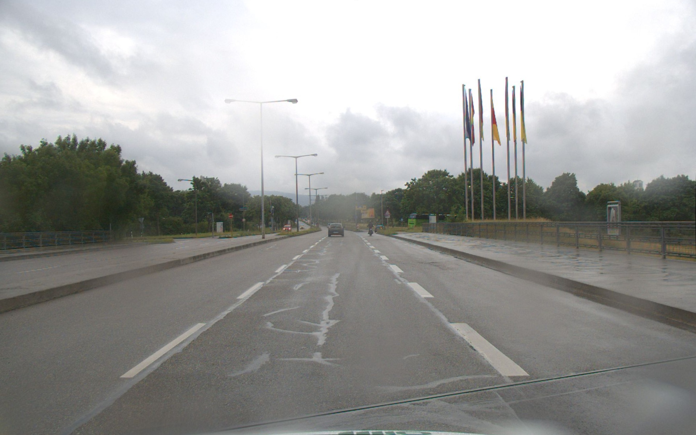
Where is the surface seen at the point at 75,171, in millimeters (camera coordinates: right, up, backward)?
(-22630, 3320, -47676)

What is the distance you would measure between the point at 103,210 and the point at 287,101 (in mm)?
24776

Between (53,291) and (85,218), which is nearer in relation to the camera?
(53,291)

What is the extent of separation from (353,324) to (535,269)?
29.0ft

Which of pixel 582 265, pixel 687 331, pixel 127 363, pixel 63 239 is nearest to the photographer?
pixel 127 363

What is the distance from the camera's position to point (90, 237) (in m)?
50.8

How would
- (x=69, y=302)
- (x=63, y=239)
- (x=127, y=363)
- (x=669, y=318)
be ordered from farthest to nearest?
(x=63, y=239)
(x=69, y=302)
(x=669, y=318)
(x=127, y=363)

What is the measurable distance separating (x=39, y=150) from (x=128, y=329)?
4649cm

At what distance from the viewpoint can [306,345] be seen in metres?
6.78

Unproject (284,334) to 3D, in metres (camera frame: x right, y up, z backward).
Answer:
(-0.90, -1.47, -7.54)

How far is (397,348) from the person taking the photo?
673cm

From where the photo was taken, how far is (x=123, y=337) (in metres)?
7.26

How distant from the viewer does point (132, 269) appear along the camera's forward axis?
606 inches

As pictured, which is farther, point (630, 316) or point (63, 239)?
point (63, 239)

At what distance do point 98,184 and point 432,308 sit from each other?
1783 inches

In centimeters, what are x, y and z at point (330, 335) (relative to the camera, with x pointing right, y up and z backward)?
(-30, -149, -757)

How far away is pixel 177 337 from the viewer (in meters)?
7.19

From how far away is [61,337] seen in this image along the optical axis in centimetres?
722

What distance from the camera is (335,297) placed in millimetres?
11126

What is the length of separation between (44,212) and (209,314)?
142 feet

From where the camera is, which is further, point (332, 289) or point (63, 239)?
point (63, 239)

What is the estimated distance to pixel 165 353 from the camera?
6.43m

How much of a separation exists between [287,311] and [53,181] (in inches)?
1732
